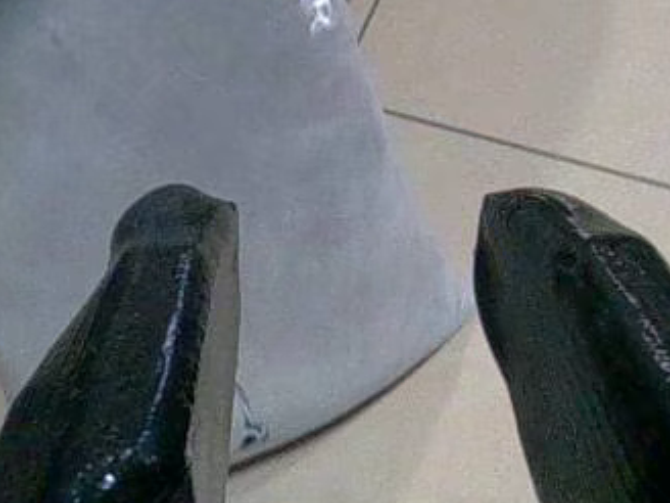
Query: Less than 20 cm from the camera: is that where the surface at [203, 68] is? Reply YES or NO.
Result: NO
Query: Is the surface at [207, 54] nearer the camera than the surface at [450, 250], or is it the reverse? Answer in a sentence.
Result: The surface at [207, 54] is nearer the lens.
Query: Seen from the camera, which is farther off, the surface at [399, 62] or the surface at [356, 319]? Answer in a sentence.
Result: The surface at [399, 62] is the farther one.
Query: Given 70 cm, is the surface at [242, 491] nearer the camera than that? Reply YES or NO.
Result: YES
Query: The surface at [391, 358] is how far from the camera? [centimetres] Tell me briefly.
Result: Somewhere near 45.5 cm.
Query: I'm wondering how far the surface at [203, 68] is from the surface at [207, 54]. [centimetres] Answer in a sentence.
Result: It's about 0.6 cm.
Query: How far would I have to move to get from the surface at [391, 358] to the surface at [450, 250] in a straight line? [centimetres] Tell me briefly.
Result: About 11.3 cm apart.
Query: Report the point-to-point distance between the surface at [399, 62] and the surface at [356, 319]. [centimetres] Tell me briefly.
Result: approx 27.3 cm
